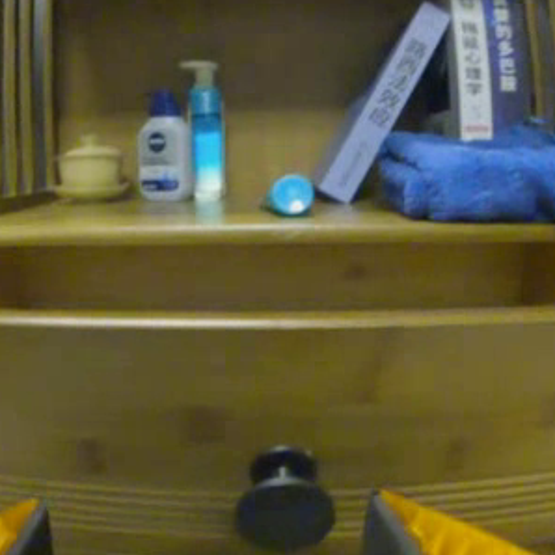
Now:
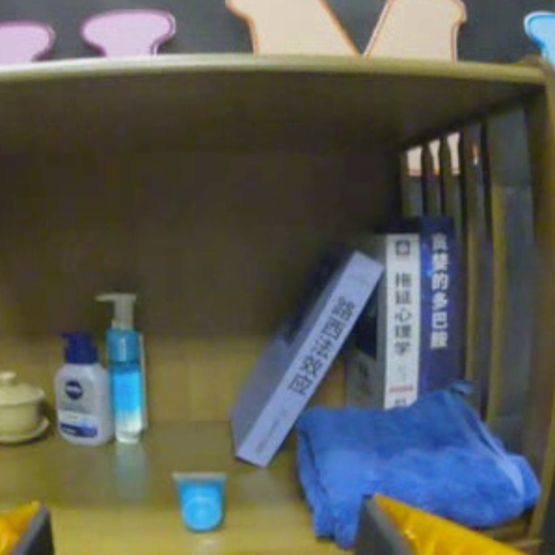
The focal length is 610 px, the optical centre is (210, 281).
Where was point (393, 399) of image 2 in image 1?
[470, 136]
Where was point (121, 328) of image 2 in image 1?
[203, 88]
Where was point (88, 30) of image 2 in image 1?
out of view
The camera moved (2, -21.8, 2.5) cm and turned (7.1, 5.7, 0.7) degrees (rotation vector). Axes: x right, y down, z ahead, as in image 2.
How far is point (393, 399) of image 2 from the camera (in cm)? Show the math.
Same point in image 1: (470, 136)
Lens distortion: too large to triangulate
Estimated depth ~ 55.1 cm
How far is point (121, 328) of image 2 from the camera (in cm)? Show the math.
Same point in image 1: (203, 88)
Lens distortion: too large to triangulate
Estimated depth ~ 65.1 cm
